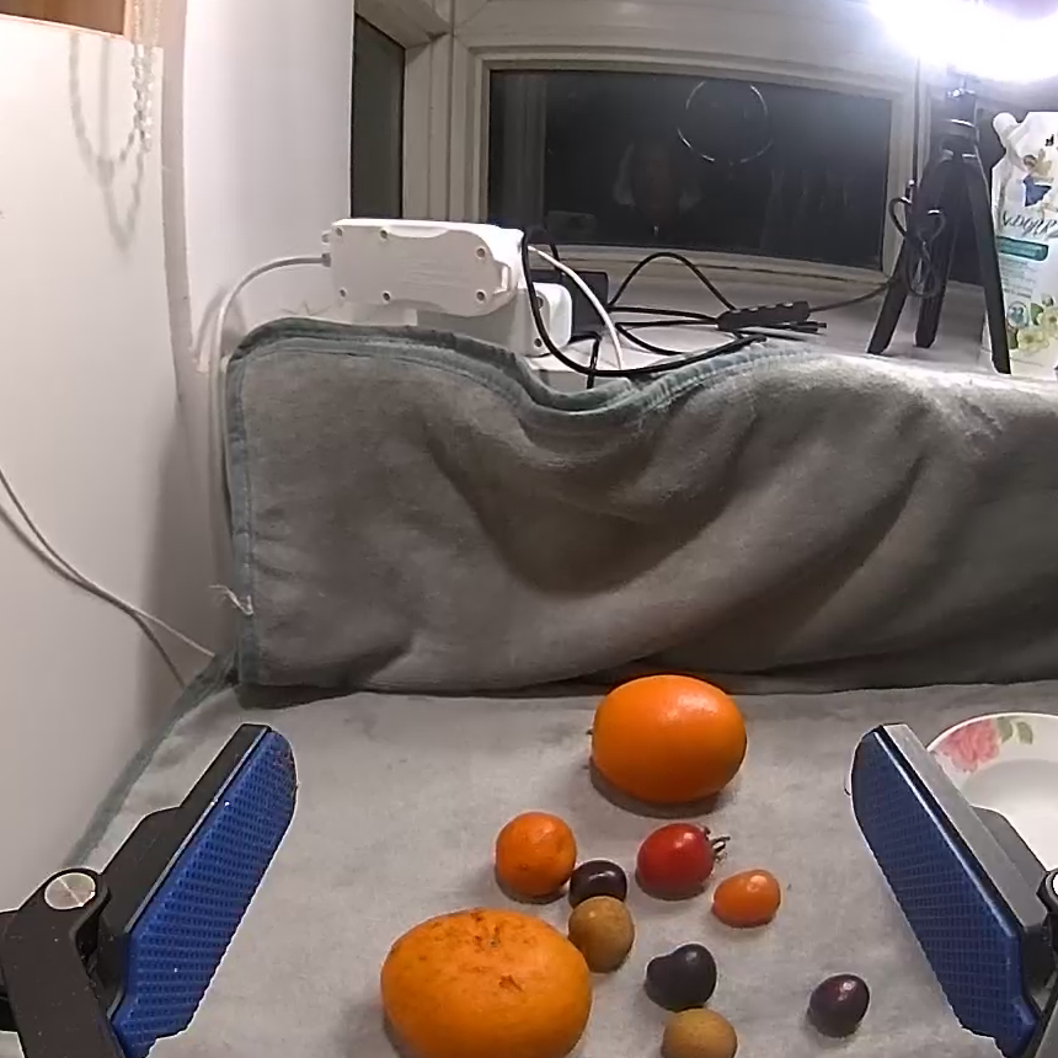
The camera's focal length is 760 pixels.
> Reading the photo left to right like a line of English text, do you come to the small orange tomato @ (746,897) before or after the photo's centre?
After
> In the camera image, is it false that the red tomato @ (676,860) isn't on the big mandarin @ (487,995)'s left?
No
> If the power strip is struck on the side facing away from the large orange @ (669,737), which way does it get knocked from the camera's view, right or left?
Right
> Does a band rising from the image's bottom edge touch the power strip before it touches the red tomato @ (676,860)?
No
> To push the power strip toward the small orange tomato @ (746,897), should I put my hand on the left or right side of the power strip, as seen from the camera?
Left
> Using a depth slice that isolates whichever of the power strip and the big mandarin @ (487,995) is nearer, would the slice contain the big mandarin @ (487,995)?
Yes
